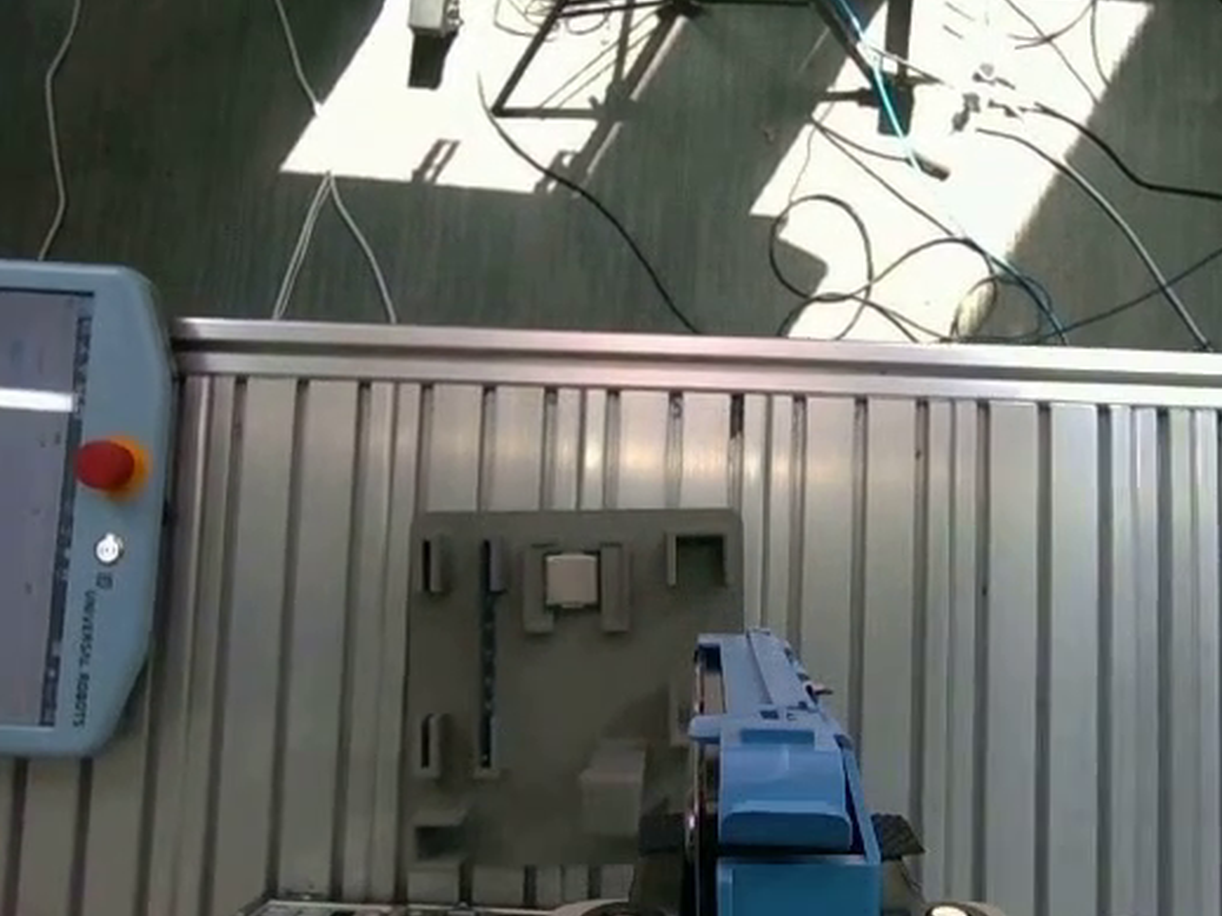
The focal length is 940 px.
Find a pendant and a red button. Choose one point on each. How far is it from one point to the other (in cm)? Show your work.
Pendant: at (34, 559), depth ≈ 55.4 cm
Red button: at (107, 465), depth ≈ 53.8 cm
Gap in the image plane ≈ 7.8 cm
Depth gap = 55.4 − 53.8 = 1.6 cm
Total distance = √(gap in the image plane² + depth gap²) = √(7.8² + 1.6²) = 8.0 cm
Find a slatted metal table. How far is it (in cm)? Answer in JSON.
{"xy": [1093, 629], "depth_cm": 59.8}
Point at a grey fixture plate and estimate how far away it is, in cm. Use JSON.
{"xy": [509, 738], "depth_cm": 57.3}
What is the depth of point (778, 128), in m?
1.485
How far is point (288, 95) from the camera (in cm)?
147.4
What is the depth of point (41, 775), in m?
0.574
